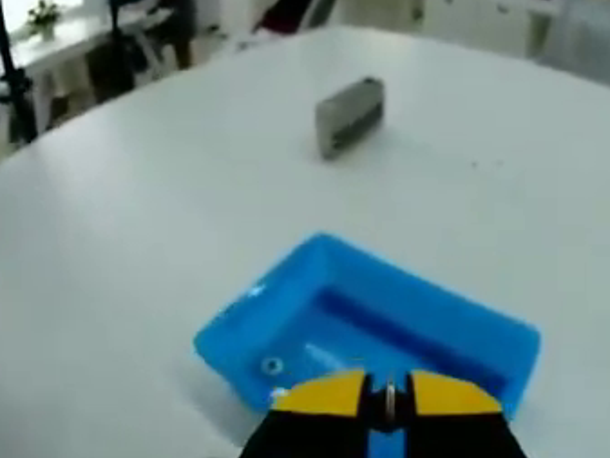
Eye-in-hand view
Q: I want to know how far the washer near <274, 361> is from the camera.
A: 25.6 centimetres.
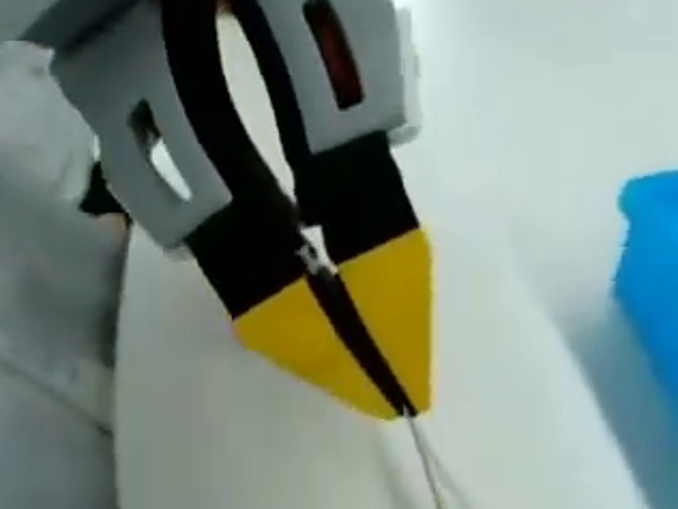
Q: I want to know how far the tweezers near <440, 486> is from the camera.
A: 14.0 centimetres.
